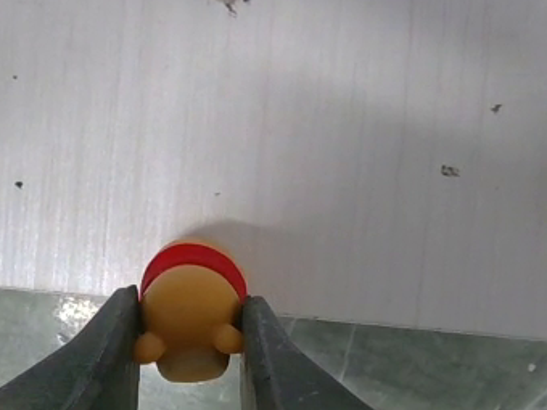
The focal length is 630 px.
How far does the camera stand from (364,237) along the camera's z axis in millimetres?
178

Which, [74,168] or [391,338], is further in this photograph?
[391,338]

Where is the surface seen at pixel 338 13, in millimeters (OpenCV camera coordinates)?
(17, -51, 173)

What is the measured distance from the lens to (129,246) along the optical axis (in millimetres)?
180

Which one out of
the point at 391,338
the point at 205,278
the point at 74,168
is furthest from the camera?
the point at 391,338

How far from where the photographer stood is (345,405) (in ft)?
0.268

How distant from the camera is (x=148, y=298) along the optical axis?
0.140 meters

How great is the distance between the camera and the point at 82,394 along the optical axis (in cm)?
8.2

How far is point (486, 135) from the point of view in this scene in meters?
0.173

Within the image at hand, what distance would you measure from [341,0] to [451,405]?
0.154 meters

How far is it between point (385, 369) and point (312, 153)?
4.12 inches

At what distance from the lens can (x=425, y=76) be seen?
6.79 inches

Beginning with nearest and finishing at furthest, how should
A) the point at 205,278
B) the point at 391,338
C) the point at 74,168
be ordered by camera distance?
the point at 205,278, the point at 74,168, the point at 391,338

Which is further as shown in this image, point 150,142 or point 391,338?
point 391,338

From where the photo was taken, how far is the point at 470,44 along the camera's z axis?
172 mm

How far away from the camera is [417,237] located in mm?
177

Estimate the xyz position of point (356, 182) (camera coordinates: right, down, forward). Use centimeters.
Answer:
(2.2, -0.6, 17.6)

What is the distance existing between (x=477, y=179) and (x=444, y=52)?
3.5cm

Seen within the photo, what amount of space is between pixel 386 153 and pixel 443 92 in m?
0.022

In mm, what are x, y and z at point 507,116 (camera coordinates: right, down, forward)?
(61, -23, 172)

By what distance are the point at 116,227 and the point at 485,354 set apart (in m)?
0.146

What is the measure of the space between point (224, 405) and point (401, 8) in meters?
0.157
